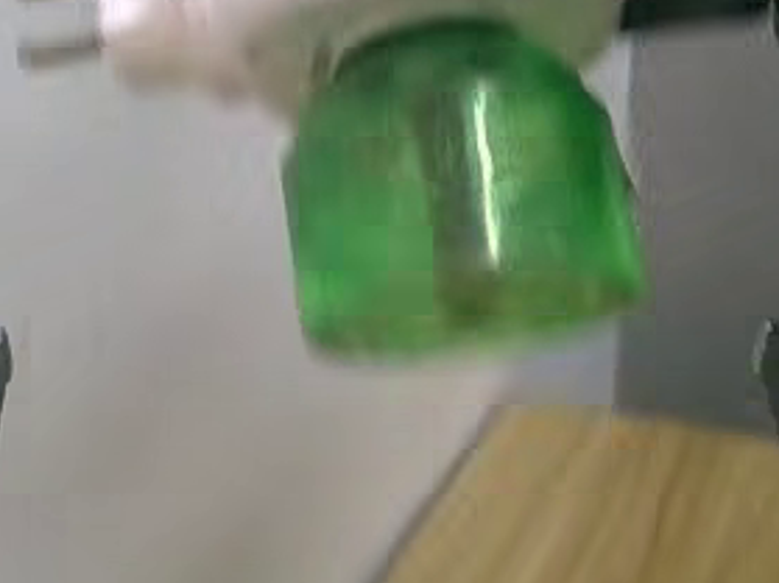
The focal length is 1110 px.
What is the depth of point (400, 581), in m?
0.415
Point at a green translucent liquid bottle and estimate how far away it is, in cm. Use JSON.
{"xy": [456, 174], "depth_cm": 10.4}
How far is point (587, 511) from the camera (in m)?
0.440
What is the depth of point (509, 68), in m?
0.106
